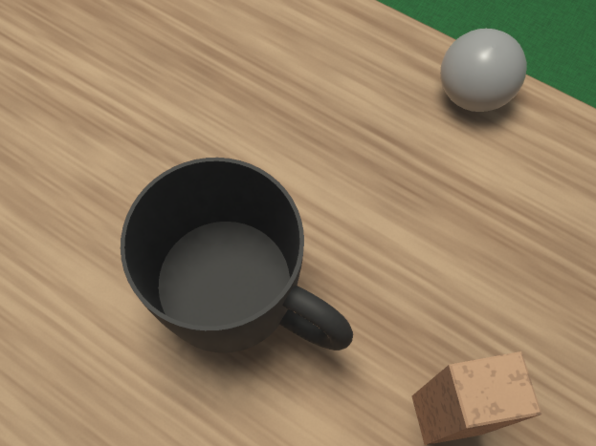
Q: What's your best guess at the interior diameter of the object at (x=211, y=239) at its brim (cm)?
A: 6.9 centimetres
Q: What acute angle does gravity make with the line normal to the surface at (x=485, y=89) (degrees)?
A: 60 degrees
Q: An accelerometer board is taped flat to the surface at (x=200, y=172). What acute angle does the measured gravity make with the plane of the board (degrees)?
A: 1 degree
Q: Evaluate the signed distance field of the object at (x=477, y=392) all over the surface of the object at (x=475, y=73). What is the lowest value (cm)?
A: 13.1 centimetres
